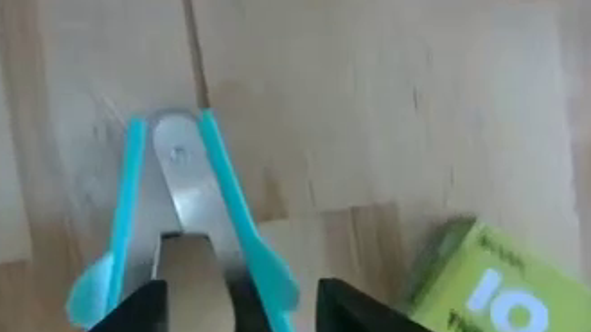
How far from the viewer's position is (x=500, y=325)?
5.51 inches

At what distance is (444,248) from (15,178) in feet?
0.343

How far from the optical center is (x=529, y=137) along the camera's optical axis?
15.8 centimetres

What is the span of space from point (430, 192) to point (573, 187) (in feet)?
0.123

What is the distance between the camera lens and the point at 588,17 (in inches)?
6.27

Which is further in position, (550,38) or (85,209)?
(550,38)

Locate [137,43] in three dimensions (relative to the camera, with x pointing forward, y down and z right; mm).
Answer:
(137, -29, -38)

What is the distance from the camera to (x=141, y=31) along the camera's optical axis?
137mm

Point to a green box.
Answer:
[527,329]

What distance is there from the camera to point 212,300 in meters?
0.142

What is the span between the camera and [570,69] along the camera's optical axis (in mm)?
159

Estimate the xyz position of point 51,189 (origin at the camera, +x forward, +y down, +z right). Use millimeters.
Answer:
(132, 5, -58)

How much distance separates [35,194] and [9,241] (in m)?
0.013

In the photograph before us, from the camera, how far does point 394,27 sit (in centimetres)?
15.0

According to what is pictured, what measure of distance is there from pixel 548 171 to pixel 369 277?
0.053 m

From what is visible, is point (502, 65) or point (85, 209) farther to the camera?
point (502, 65)

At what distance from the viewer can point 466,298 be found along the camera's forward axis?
0.139 meters
